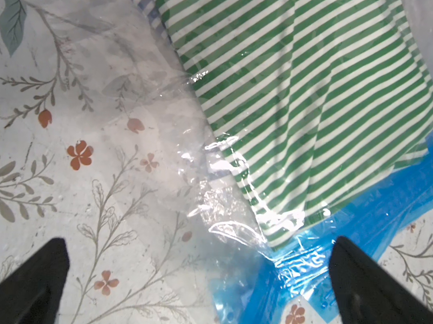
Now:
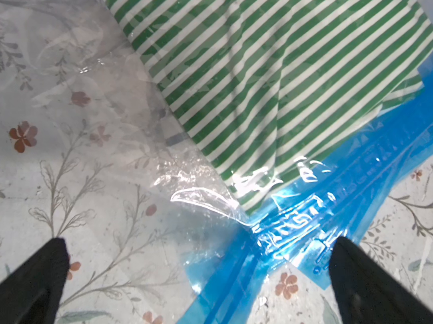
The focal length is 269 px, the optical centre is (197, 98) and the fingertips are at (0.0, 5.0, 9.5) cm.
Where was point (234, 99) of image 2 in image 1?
[277, 146]
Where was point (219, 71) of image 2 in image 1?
[267, 119]
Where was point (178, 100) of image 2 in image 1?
[229, 140]
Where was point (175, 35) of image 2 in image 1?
[234, 81]
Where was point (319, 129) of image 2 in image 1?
[343, 181]
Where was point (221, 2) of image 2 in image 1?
[277, 58]
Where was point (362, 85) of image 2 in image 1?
[381, 146]
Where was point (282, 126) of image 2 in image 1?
[314, 175]
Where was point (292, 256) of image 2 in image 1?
[305, 291]
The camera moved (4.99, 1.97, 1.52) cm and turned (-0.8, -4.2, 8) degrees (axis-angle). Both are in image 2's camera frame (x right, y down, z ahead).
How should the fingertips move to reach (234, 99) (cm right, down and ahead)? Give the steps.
In image 1: (277, 146)
Lens distortion: small
Corrected for the turn = (277, 146) rotated by (0.8, 4.2, -8) degrees = (305, 130)
Shift in x = 305 - 234 = 71 px
Pixels from centre = 305 - 197 = 108 px
Depth = (focal length * move right - pixels from centre * move ahead) / shift = (269 * 4.99 - 108 * 1.52) / 71 = (1342.31 - 164.16) / 71 = 1178.15 / 71 = 16.6 cm
Right of the camera = (x - centre x) * depth / focal length = (234 - 197) * 16.6 / 269 = 2.3 cm
Down from the camera = (y - centre y) * depth / focal length = (99 - 98) * 16.6 / 269 = 0.1 cm
From the fingertips = (right, down, depth) - fingertips = (2.3, 0.1, 16.6) - (0.0, 5.0, 9.5) = (2.3, -4.9, 7.1) cm
Is that point where the fingertips would close? no
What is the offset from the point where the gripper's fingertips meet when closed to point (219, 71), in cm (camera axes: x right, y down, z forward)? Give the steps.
In image 1: (267, 119)
Lens distortion: small
Corrected for the turn = (267, 119) rotated by (0.8, 4.2, -8) degrees = (290, 104)
Shift in x = 290 - 219 = 71 px
Pixels from centre = 290 - 197 = 93 px
Depth = (focal length * move right - pixels from centre * move ahead) / shift = (269 * 4.99 - 93 * 1.52) / 71 = (1342.31 - 141.36) / 71 = 1200.95 / 71 = 16.9 cm
Right of the camera = (x - centre x) * depth / focal length = (219 - 197) * 16.9 / 269 = 1.4 cm
Down from the camera = (y - centre y) * depth / focal length = (71 - 98) * 16.9 / 269 = -1.7 cm
From the fingertips = (right, down, depth) - fingertips = (1.4, -1.7, 16.9) - (0.0, 5.0, 9.5) = (1.4, -6.7, 7.4) cm
Is that point where the fingertips would close? no
